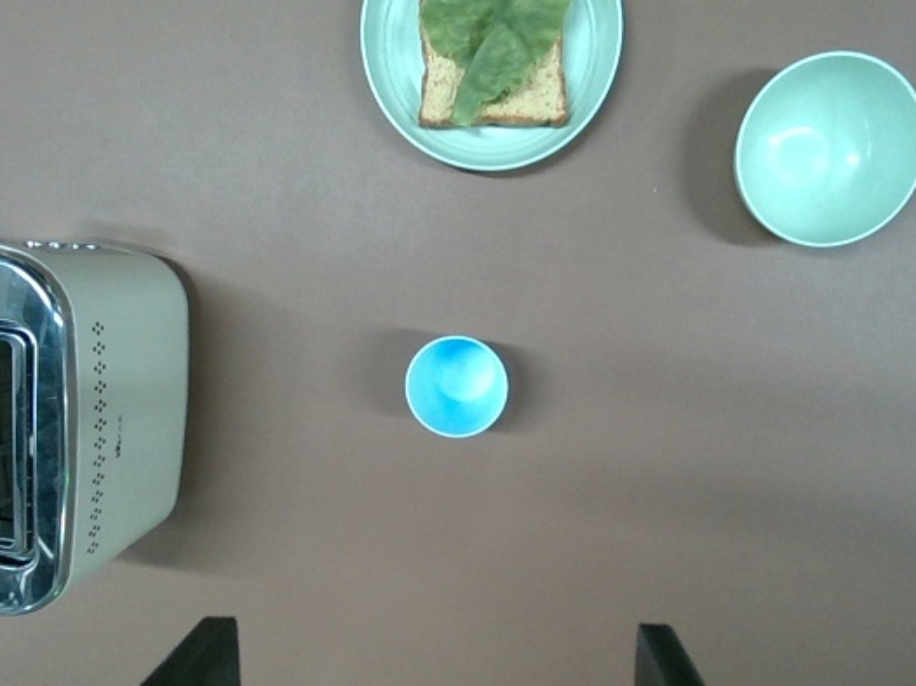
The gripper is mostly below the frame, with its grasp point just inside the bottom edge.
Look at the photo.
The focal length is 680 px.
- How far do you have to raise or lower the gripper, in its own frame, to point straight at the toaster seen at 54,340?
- The gripper should go 8.0 centimetres up.
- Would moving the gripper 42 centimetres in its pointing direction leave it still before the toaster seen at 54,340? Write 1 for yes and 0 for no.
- 0
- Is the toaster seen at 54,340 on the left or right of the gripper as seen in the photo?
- Should be left.
